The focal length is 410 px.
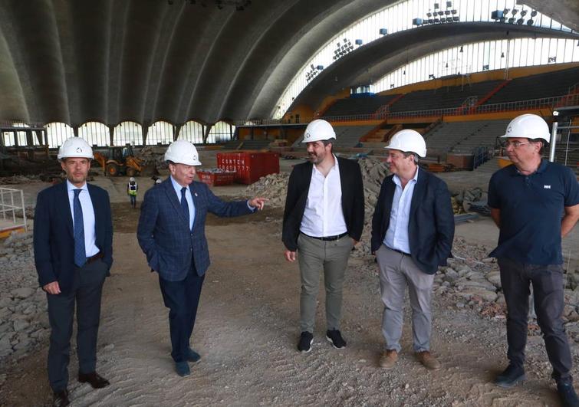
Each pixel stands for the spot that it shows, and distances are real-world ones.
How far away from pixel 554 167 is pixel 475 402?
1.86 m

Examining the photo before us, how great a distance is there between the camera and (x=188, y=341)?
3.62 m

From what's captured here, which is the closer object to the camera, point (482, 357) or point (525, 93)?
point (482, 357)

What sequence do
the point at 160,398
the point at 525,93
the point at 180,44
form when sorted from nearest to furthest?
the point at 160,398
the point at 525,93
the point at 180,44

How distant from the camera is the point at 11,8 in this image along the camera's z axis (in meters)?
35.2

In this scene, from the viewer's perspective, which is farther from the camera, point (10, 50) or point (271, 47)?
point (271, 47)

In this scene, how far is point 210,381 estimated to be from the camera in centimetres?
348

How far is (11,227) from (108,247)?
773cm

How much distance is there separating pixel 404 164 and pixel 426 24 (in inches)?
1761

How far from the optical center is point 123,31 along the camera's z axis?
39.4m

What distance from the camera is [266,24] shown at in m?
43.0

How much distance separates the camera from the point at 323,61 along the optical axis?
53.4m

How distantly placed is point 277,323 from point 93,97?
5135cm

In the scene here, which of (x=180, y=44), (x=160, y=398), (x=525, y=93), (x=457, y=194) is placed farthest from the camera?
(x=180, y=44)

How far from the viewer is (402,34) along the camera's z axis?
44.8m

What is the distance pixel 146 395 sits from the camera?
3.28 metres

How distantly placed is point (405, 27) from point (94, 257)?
157 ft

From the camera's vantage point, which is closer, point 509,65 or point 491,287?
point 491,287

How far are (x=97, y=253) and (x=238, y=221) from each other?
826cm

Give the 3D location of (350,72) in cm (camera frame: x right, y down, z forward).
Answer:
(826, -1788, 5578)

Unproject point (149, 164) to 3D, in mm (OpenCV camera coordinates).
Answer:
(-9104, -2537, 26547)

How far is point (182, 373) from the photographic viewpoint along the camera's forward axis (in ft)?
11.6

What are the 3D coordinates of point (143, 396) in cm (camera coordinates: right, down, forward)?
(-117, 154, 327)
